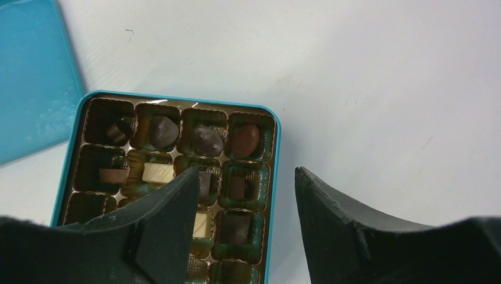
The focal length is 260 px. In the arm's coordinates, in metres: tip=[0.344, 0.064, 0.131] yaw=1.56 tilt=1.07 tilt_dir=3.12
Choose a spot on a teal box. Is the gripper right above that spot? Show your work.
Teal box: pixel (225, 262)
Going straight down, the gripper lands at: (246, 178)
Offset right in the picture: about -0.018 m
Offset up in the picture: about -0.072 m
Picture right, in the arm's axes = (cos(yaw), sin(yaw)) = (cos(1.56), sin(1.56)) = (0.011, 1.000)
Picture up, in the arm's axes = (-sin(yaw), cos(yaw)) = (-1.000, 0.011)
Move = offset right * picture right + offset up * picture up = -0.018 * (0.011, 1.000) + (-0.072) * (-1.000, 0.011) = (0.072, -0.019) m
Goal = tip + move = (0.344, 0.064) + (0.072, -0.019) = (0.416, 0.045) m
Distance to move = sqrt(0.072^2 + (-0.019)^2) = 0.074 m
Lined up (within 0.02 m)? 0.074 >= 0.02, so no
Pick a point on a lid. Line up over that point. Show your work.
Lid: pixel (41, 81)
Going straight down, the gripper lands at: (246, 178)
Offset right in the picture: about -0.232 m
Offset up in the picture: about 0.110 m
Picture right, in the arm's axes = (cos(yaw), sin(yaw)) = (cos(1.56), sin(1.56)) = (0.011, 1.000)
Picture up, in the arm's axes = (-sin(yaw), cos(yaw)) = (-1.000, 0.011)
Move = offset right * picture right + offset up * picture up = -0.232 * (0.011, 1.000) + 0.110 * (-1.000, 0.011) = (-0.113, -0.231) m
Goal = tip + move = (0.344, 0.064) + (-0.113, -0.231) = (0.231, -0.167) m
Distance to move = sqrt((-0.113)^2 + (-0.231)^2) = 0.257 m
Lined up before the move (within 0.02 m)? 0.257 >= 0.02, so no
